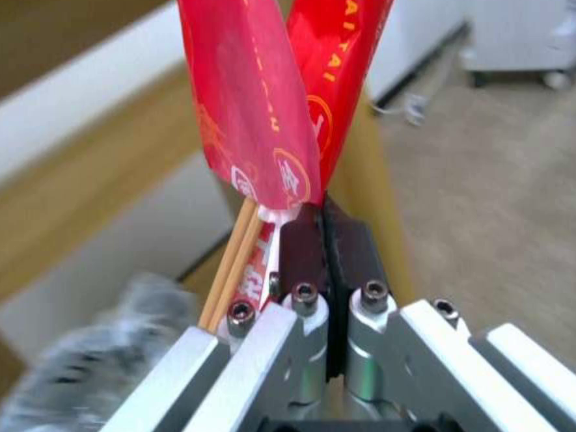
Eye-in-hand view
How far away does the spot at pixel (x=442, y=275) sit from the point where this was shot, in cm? 66.5 cm
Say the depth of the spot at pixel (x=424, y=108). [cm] 117.6 cm
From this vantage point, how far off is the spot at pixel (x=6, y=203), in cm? 36.1 cm
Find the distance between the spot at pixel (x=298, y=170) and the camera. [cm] 12.9 cm
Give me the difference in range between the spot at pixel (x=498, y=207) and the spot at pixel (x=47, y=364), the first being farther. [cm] 43.0 cm
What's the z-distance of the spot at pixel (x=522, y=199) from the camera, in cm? 70.2 cm
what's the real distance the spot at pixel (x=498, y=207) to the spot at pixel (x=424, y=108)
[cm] 54.1 cm
